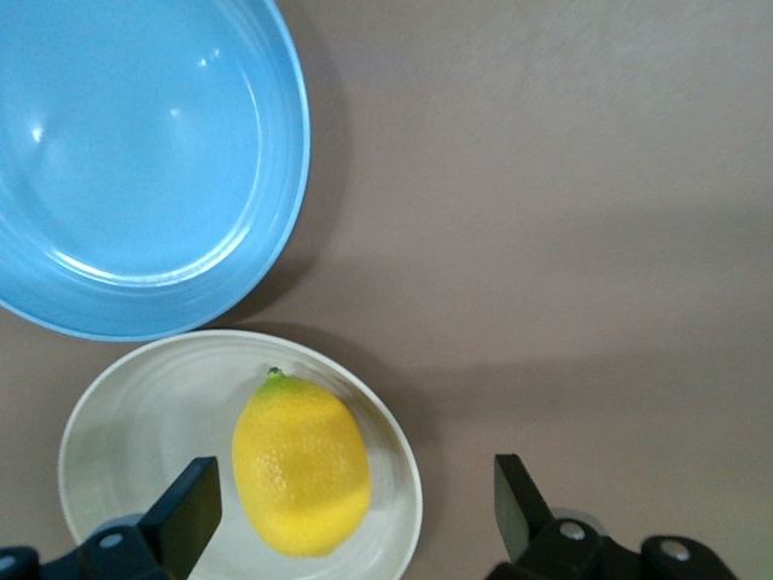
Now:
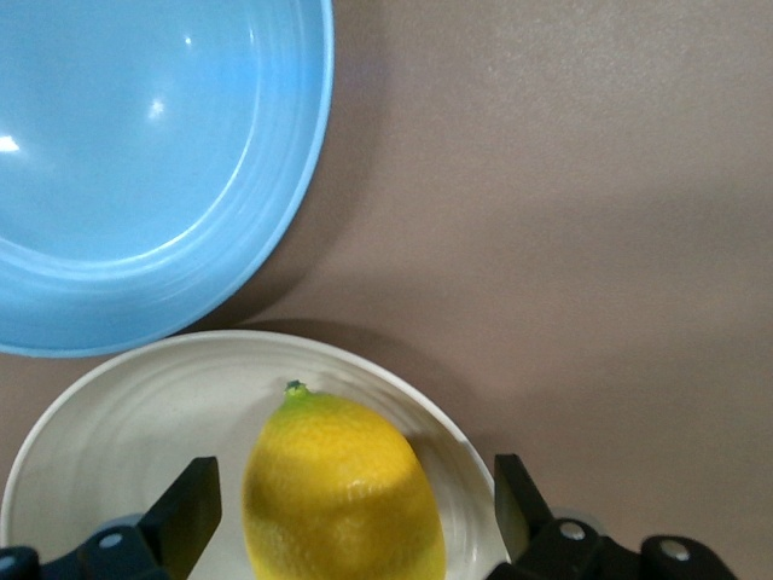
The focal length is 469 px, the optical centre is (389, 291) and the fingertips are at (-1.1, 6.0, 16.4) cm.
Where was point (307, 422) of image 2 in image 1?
[280, 396]
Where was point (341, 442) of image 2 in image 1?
[302, 410]
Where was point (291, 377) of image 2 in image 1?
[272, 364]
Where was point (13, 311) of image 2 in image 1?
[77, 307]
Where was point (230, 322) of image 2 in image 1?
[234, 320]
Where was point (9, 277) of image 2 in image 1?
[73, 281]
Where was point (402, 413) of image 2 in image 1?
[351, 395]
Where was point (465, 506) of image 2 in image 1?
[393, 465]
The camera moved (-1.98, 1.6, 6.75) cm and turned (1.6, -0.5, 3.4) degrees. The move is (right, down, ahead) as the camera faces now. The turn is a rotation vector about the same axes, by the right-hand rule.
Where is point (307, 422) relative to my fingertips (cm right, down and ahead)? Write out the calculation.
Match in image 1: (280, 396)
Lens distortion: small
Corrected for the turn = (280, 396) rotated by (-1.6, 0.5, -3.4) degrees = (290, 416)
Shift in x = 290 - 307 = -17 px
Pixels from centre = 290 - 389 = -99 px
Depth = (focal length * move right - pixels from centre * move ahead) / shift = (469 * (-1.98) - (-99) * 6.75) / (-17) = (-928.62 - (-668.25)) / (-17) = -260.37 / (-17) = 15.3 cm
Right of the camera = (x - centre x) * depth / focal length = (307 - 389) * 15.3 / 469 = -2.7 cm
Down from the camera = (y - centre y) * depth / focal length = (422 - 291) * 15.3 / 469 = 4.3 cm
Offset = (right, down, depth) - fingertips = (-2.7, 4.3, 15.3) - (-1.1, 6.0, 16.4) = (-1.6, -1.7, -1.1) cm
Would closing now pinch that exact spot? maybe
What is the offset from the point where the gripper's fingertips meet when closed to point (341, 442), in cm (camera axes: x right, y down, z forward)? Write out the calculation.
Match in image 1: (302, 410)
Lens distortion: small
Corrected for the turn = (302, 410) rotated by (-1.6, 0.5, -3.4) degrees = (313, 429)
Shift in x = 313 - 341 = -28 px
Pixels from centre = 313 - 389 = -76 px
Depth = (focal length * move right - pixels from centre * move ahead) / shift = (469 * (-1.98) - (-76) * 6.75) / (-28) = (-928.62 - (-513)) / (-28) = -415.62 / (-28) = 14.8 cm
Right of the camera = (x - centre x) * depth / focal length = (341 - 389) * 14.8 / 469 = -1.5 cm
Down from the camera = (y - centre y) * depth / focal length = (442 - 291) * 14.8 / 469 = 4.8 cm
Offset = (right, down, depth) - fingertips = (-1.5, 4.8, 14.8) - (-1.1, 6.0, 16.4) = (-0.4, -1.2, -1.6) cm
Would closing now pinch that exact spot? maybe
